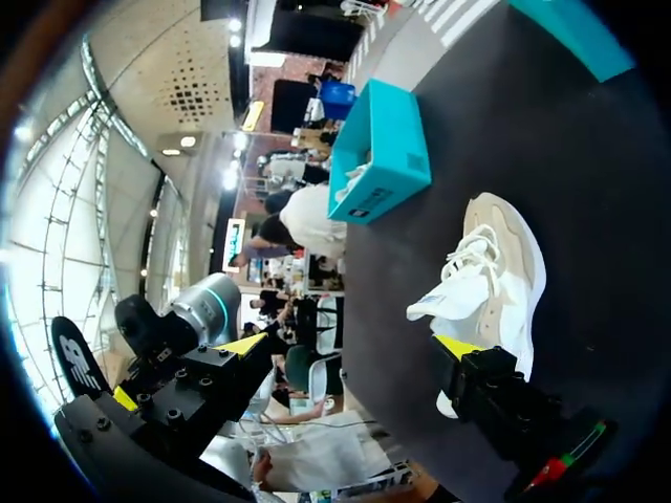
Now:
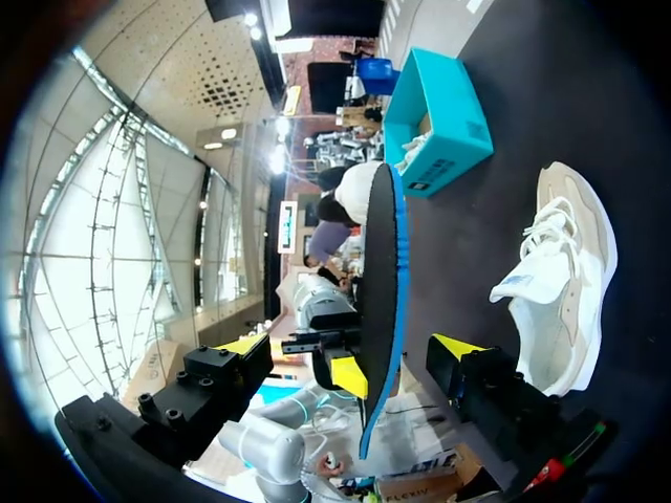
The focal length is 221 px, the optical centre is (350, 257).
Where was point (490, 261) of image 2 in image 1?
[421, 285]
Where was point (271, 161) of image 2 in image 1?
[224, 176]
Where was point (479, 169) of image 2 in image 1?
[416, 199]
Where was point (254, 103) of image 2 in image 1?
[217, 113]
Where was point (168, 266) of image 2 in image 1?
[115, 274]
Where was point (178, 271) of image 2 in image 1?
[124, 281]
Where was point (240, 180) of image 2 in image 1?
[192, 192]
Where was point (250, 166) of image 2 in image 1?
[203, 178]
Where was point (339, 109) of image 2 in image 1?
[296, 130]
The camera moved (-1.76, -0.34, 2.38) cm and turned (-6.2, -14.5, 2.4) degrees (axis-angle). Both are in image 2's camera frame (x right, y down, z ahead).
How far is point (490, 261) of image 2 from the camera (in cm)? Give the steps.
In image 1: (421, 285)
Lens distortion: too large to triangulate
Estimated depth ≈ 37.4 cm
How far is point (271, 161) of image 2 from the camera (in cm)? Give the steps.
In image 1: (224, 176)
Lens distortion: too large to triangulate
Estimated depth ≈ 601.4 cm
